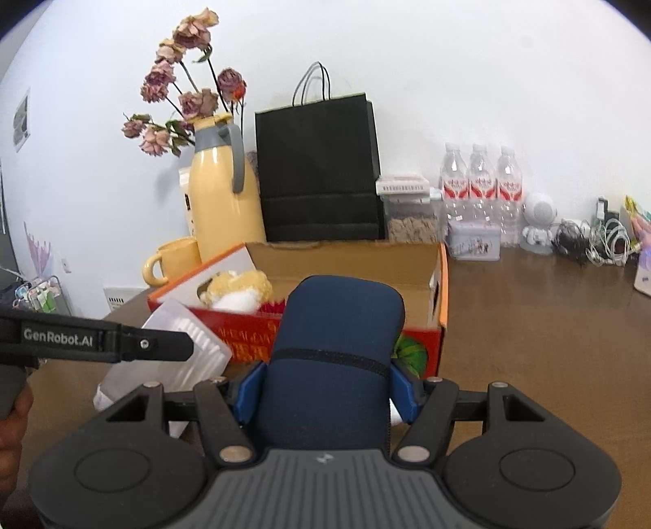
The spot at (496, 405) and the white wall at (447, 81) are 698 mm apart.
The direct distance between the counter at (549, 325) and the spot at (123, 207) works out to 1243 mm.
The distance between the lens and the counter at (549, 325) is 303 mm.
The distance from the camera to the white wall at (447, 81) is 507 mm.
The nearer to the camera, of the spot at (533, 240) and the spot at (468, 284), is the spot at (468, 284).
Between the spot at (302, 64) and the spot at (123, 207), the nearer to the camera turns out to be the spot at (302, 64).
